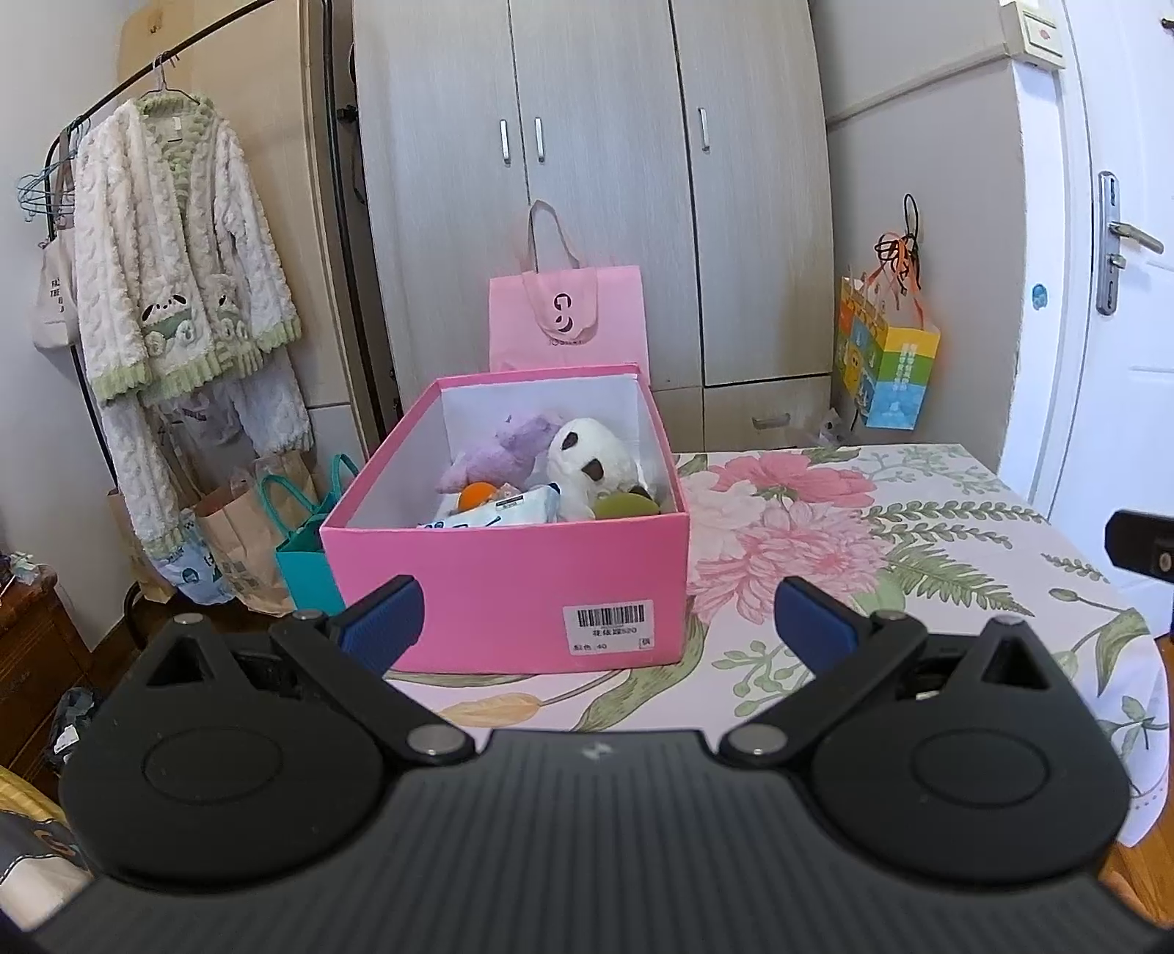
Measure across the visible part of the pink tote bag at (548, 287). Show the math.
Physical size ≈ 31.0 cm
Edges: (490, 284), (642, 292)
Apparent size = √((642 − 490)² + (292 − 284)²) = 152 px
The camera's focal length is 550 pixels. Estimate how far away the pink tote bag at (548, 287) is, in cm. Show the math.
Depth = focal length × physical size / apparent size = 550 × 31.0 / 152 = 112.2 cm
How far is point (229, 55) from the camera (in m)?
0.893
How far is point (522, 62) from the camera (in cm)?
93.3
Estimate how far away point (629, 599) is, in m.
0.290
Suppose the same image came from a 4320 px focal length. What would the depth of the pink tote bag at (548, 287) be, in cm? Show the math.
Depth = focal length × physical size / apparent size = 4320 × 31.0 / 152 = 881.1 cm
